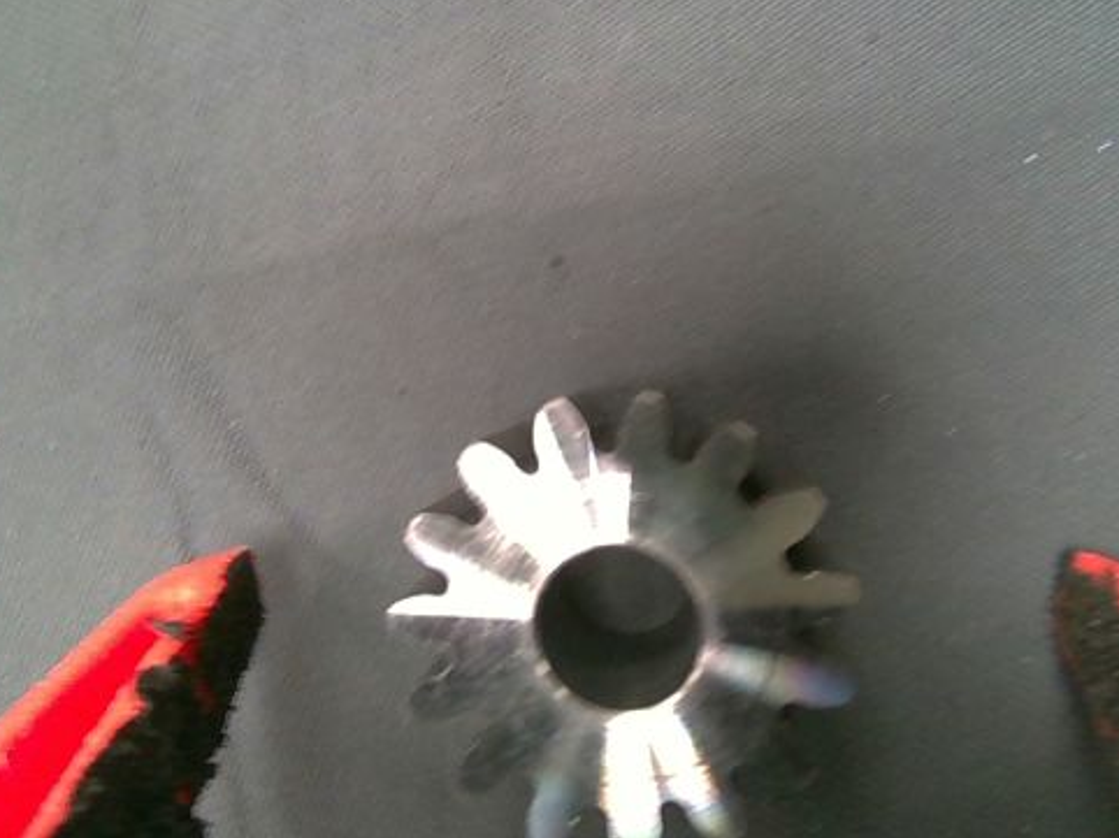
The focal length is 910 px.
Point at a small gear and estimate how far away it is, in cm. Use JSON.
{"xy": [616, 579], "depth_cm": 10.6}
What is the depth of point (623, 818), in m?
0.082
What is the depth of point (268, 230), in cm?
11.2
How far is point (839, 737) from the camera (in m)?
0.106
